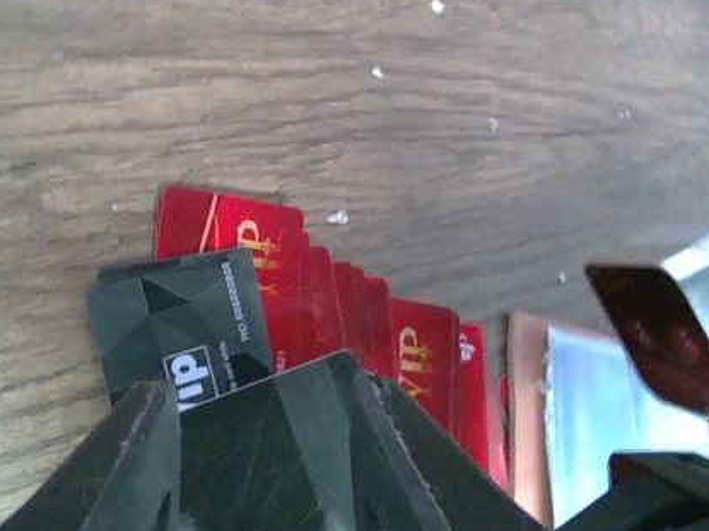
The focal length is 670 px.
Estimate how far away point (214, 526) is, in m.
0.146
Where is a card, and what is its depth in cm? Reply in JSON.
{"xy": [180, 321], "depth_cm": 22.2}
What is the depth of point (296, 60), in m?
0.286
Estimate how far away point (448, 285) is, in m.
0.298
